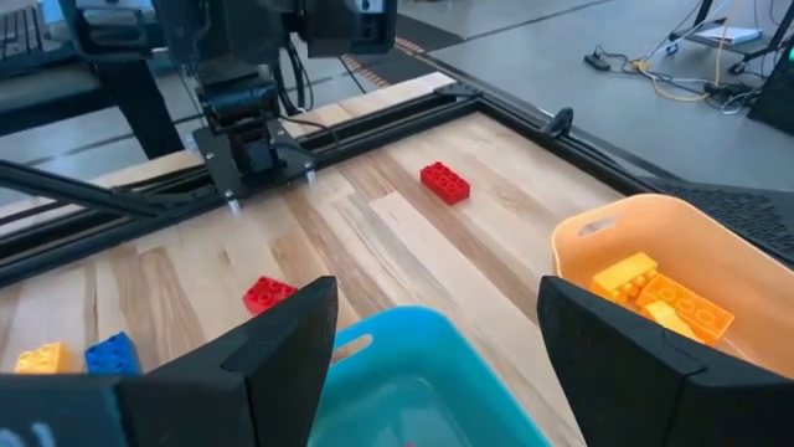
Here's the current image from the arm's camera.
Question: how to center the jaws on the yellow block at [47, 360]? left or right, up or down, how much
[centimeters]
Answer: 31.2 centimeters left and 17.1 centimeters down in the gripper's frame.

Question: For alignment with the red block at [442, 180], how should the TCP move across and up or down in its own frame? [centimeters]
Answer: To center the red block at [442, 180] on the tool axis, the gripper moves 3.8 centimeters right and 6.9 centimeters down.

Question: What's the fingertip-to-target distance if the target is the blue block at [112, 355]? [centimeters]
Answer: 35.6 centimeters away.

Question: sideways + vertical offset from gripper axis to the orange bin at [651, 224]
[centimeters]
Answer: The in-plane displacement from the gripper axis to the orange bin at [651, 224] amounts to 22.6 centimeters right and 7.7 centimeters down.

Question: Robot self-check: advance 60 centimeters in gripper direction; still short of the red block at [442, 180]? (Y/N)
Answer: N

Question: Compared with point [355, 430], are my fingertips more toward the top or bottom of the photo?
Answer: The fingertips are closer to the top edge than point [355, 430].

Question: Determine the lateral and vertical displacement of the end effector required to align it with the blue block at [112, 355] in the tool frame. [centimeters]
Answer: Aligning the claw with the blue block at [112, 355] in the end effector's frame takes 25.7 centimeters left and 16.7 centimeters down.

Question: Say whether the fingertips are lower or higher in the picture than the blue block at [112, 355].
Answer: The fingertips are higher in the picture.

